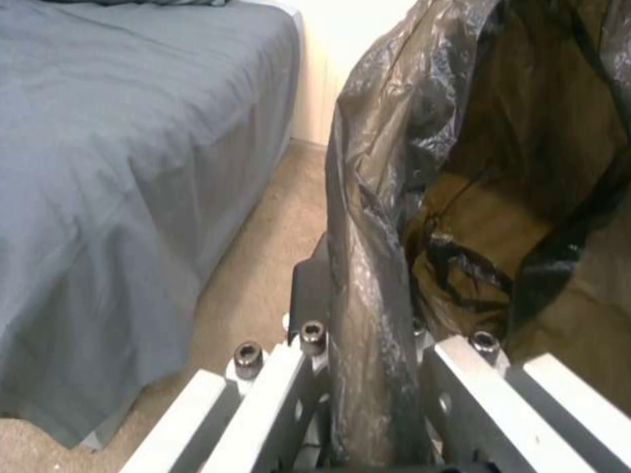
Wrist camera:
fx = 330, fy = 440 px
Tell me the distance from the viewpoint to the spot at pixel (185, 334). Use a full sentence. The estimated depth of the spot at pixel (185, 334) from the camera is 14.2 inches.
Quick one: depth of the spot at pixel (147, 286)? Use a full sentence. The spot at pixel (147, 286) has a depth from the camera of 11.8 inches.
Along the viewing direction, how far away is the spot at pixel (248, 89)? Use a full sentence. Seen from the camera, the spot at pixel (248, 89) lies at a depth of 19.8 inches.
